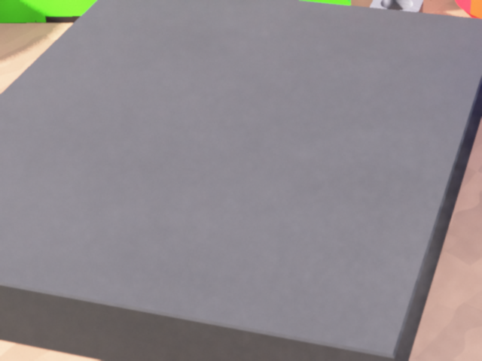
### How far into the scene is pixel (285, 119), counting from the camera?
478 millimeters

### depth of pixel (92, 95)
501 millimeters

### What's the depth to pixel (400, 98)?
489 millimeters

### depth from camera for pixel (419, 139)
461 millimeters

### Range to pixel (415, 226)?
410 millimeters

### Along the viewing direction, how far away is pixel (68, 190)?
437 millimeters

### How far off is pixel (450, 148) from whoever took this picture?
454 millimeters

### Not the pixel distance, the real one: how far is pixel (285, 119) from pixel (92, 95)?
87 millimeters

